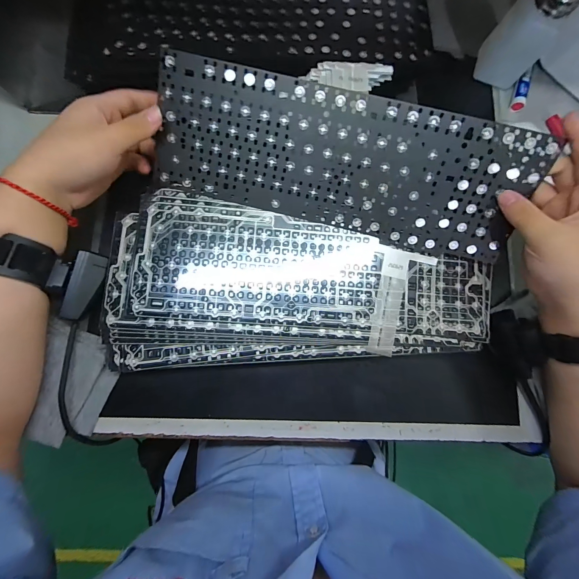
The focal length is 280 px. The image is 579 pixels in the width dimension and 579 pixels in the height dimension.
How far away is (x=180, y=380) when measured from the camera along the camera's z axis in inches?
11.83

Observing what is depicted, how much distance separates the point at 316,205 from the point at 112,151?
19.7 cm

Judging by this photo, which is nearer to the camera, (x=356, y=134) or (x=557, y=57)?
(x=356, y=134)

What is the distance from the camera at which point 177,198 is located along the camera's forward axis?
0.299m

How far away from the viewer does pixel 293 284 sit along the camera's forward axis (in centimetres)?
29.5

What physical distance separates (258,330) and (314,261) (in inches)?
3.63

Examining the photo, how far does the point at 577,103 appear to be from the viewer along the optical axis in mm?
398

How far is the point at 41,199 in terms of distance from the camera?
24.1 centimetres

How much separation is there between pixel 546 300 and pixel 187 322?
0.346 metres

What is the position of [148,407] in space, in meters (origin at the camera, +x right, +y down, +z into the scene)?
(-0.146, 0.122, 0.293)

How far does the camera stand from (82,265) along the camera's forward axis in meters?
0.276

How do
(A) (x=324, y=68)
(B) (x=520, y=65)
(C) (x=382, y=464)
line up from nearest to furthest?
1. (A) (x=324, y=68)
2. (B) (x=520, y=65)
3. (C) (x=382, y=464)

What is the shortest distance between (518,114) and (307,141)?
344 millimetres

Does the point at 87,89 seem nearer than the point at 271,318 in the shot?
No

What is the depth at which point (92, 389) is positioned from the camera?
288 millimetres

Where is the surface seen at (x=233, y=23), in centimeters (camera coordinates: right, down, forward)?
(-6.4, -30.4, 32.5)

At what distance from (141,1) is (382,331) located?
456mm

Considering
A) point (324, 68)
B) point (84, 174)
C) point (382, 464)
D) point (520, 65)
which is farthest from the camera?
point (382, 464)

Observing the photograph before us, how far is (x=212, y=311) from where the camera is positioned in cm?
28.5

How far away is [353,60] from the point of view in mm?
322

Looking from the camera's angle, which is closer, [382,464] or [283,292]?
[283,292]

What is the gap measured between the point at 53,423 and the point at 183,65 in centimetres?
36.6

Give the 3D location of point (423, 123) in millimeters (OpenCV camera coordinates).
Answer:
(120, -148, 255)
